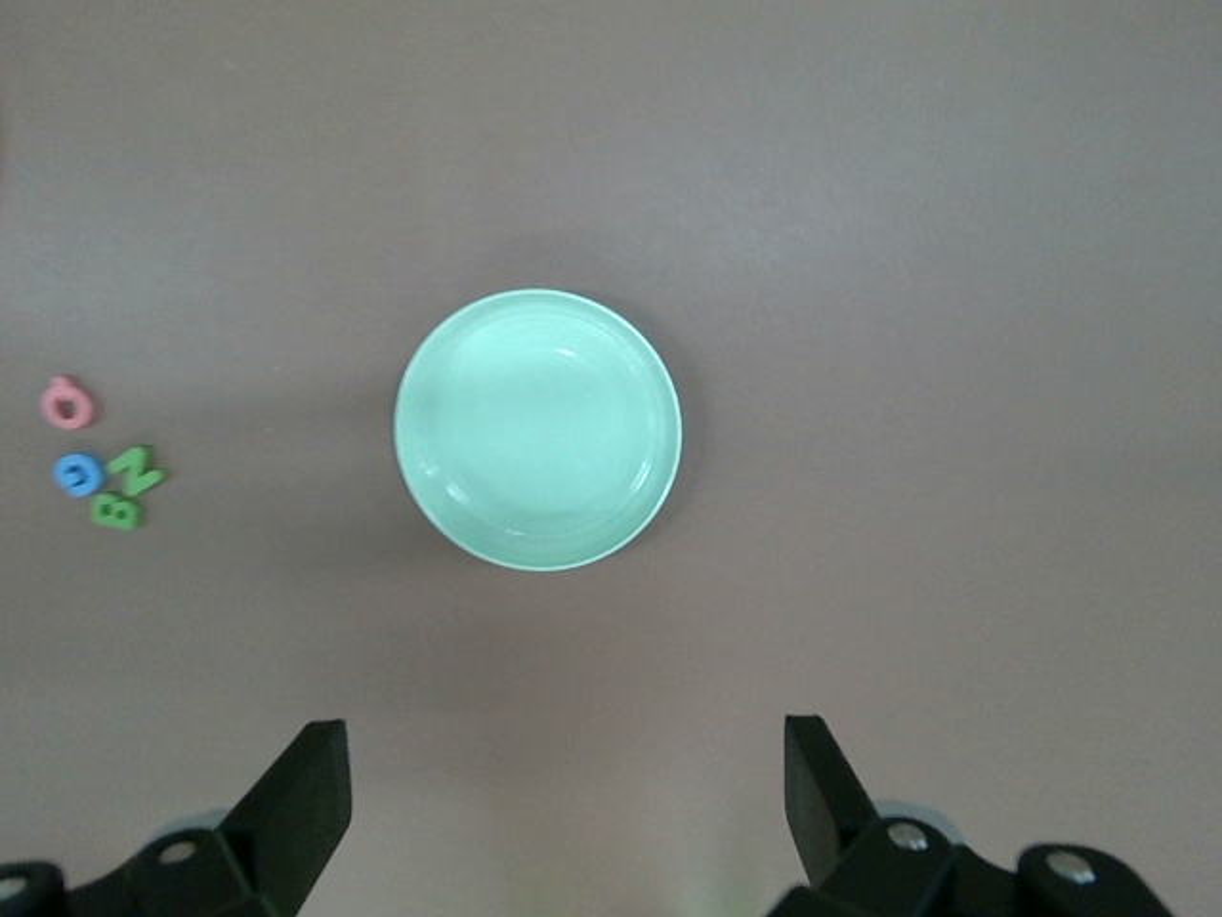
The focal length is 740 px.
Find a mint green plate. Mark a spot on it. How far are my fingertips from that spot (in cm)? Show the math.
Where the fingertips would meet: at (566, 730), depth ≈ 16.4 cm
Mint green plate: at (537, 411), depth ≈ 53.0 cm
Ahead = object depth - fingertip depth = 53.0 - 16.4 = 36.6 cm
Right of the fingertips ≈ -4.5 cm
Down from the fingertips ≈ -9.5 cm
Distance = sqrt(ahead^2 + right^2 + down^2) = sqrt(36.6^2 + (-4.5)^2 + (-9.5)^2) = 38.1 cm
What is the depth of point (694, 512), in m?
0.547
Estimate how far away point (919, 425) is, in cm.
52.6
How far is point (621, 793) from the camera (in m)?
0.603
